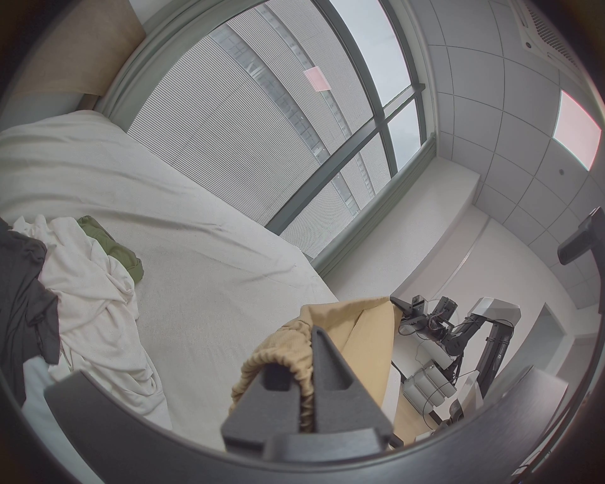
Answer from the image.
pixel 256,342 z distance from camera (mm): 347
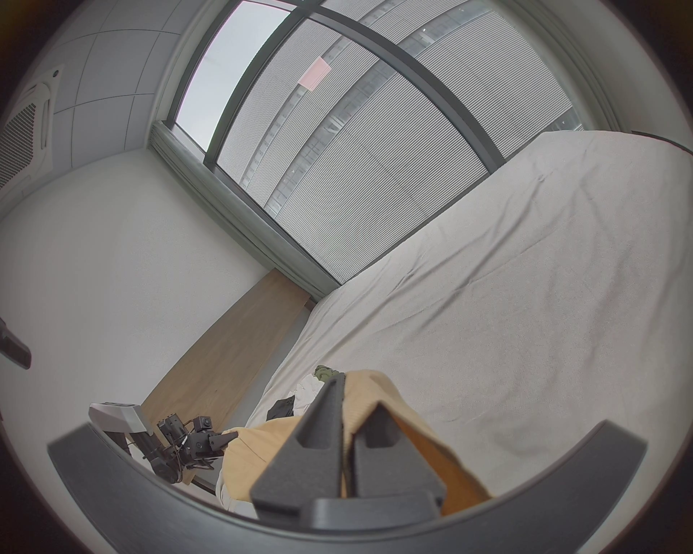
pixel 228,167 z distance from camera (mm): 1294
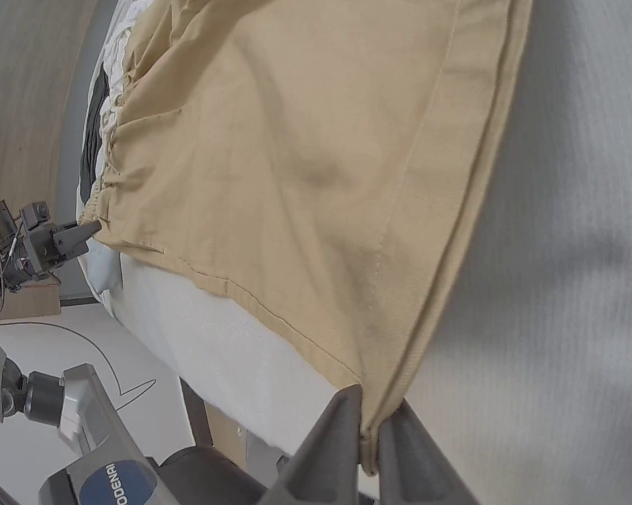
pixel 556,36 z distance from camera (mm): 59
